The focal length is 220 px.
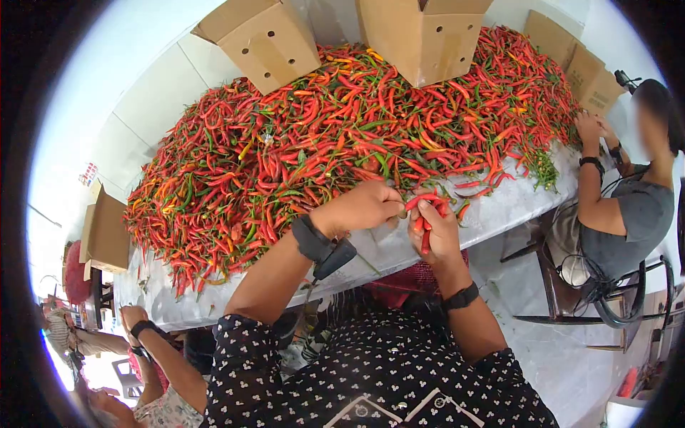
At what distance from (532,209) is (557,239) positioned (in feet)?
1.384

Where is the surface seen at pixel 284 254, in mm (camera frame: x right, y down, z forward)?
(-99, 36, 267)

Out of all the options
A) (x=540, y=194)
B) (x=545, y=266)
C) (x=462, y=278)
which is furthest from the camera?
(x=545, y=266)

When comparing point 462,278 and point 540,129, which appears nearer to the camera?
point 462,278

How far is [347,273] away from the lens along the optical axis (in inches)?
14.23

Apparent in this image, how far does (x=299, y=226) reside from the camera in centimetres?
26.7

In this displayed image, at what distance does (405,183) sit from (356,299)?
31.0 cm

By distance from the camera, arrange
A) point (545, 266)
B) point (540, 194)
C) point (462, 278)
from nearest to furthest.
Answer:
point (462, 278) < point (540, 194) < point (545, 266)

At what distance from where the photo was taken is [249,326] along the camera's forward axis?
0.747 feet

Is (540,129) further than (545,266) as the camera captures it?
No

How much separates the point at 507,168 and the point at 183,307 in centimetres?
80.9

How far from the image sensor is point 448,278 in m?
0.314

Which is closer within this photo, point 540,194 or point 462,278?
point 462,278

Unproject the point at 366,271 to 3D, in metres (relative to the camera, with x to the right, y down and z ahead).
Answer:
(0.007, 0.075, 0.360)

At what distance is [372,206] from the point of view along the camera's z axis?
0.909 feet

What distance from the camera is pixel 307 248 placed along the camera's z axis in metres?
0.268

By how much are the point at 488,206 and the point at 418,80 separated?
0.282 metres

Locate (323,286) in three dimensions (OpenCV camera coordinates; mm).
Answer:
(-65, 101, 355)

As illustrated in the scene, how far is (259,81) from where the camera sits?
1.149 feet

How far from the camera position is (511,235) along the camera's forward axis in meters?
1.071

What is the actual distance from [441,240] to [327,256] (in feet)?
0.542

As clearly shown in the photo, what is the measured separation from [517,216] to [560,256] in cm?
49.1

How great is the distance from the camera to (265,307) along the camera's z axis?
256mm
